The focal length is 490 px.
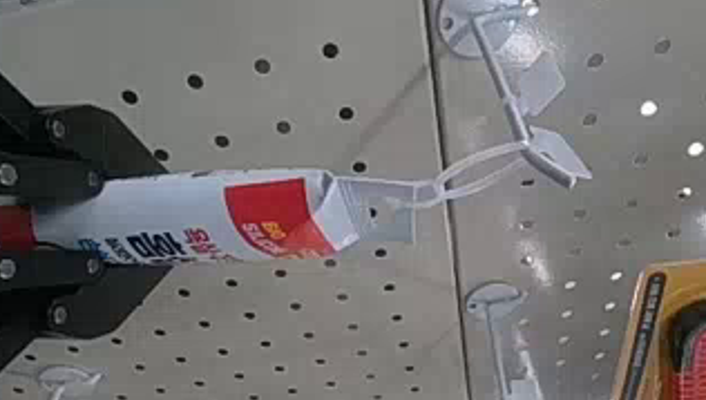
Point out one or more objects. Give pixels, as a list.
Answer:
- tube (186, 217)
- white wire hook (499, 79)

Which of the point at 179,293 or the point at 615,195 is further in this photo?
the point at 179,293

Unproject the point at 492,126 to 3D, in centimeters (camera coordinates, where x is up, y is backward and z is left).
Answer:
(3.4, -22.6, -6.5)

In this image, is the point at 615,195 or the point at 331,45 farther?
the point at 615,195

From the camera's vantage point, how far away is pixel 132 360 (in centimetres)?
31.4

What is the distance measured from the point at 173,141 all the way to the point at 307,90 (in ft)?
0.215

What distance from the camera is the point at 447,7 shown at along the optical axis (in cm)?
19.1

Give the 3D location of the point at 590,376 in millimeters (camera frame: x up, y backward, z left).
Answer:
(-138, -363, -186)

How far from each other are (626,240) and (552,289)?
0.052 m

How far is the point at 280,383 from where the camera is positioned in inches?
13.36

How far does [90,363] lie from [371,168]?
23.0cm

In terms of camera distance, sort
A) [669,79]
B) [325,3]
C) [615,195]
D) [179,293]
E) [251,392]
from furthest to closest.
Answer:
1. [251,392]
2. [179,293]
3. [615,195]
4. [669,79]
5. [325,3]

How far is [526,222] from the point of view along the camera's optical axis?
26.5cm

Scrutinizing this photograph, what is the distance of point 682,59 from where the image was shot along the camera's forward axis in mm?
211

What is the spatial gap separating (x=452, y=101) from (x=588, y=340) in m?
0.223

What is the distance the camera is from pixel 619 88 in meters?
0.217

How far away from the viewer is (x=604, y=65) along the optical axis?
0.211m

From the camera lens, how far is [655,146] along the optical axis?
9.35 inches
